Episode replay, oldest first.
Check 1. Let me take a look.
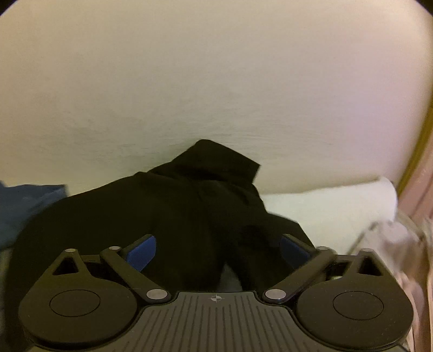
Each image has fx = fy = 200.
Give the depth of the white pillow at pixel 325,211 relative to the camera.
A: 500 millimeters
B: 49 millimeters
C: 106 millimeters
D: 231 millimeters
A

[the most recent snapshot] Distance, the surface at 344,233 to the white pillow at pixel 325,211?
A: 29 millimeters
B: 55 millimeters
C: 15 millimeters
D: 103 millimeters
D

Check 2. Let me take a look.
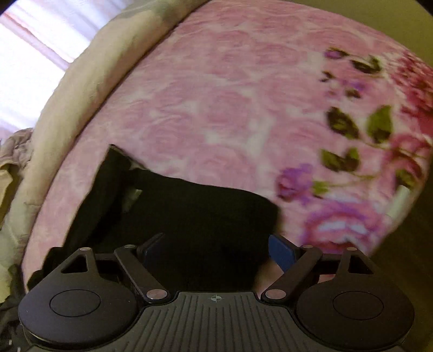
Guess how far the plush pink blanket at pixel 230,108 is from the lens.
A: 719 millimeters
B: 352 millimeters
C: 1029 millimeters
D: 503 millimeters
B

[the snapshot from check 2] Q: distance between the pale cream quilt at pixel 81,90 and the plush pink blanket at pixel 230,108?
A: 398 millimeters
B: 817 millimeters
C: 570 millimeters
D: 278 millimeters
C

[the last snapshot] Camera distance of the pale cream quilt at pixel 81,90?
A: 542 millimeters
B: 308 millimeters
A

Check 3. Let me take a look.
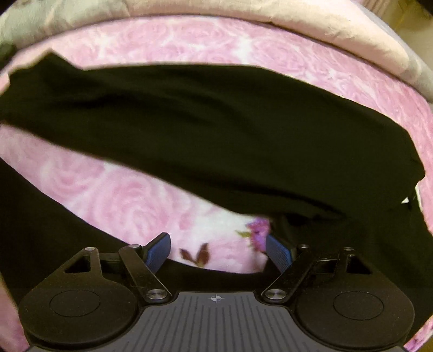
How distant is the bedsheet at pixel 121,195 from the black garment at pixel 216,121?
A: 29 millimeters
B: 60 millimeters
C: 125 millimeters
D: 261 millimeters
C

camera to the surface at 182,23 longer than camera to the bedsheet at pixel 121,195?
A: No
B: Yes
B

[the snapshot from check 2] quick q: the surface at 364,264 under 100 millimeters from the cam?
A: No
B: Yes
B

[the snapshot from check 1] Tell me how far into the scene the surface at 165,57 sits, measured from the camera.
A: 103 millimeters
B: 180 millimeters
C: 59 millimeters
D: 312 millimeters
D

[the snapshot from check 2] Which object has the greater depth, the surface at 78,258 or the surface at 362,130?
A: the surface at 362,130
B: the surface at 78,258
A

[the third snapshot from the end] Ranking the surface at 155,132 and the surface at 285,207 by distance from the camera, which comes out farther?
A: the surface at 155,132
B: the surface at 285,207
B

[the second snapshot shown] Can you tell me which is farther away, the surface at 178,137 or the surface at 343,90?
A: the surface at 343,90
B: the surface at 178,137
B

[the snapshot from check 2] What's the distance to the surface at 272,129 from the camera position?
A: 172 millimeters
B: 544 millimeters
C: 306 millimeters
C

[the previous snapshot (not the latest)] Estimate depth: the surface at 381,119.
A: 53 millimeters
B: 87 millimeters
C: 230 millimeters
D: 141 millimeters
C

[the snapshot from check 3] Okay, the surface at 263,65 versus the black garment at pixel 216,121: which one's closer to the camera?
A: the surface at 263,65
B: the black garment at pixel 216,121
B

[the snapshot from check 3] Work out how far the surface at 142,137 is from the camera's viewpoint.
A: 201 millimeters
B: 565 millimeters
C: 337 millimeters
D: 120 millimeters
A

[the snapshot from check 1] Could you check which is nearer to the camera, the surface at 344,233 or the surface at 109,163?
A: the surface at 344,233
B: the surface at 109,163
B

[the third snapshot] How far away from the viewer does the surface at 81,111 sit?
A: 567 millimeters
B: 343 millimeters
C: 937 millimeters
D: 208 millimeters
D

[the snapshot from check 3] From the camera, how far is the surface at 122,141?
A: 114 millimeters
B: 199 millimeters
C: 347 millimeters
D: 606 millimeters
B

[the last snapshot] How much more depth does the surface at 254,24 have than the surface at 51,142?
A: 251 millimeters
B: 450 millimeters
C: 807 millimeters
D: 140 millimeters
D

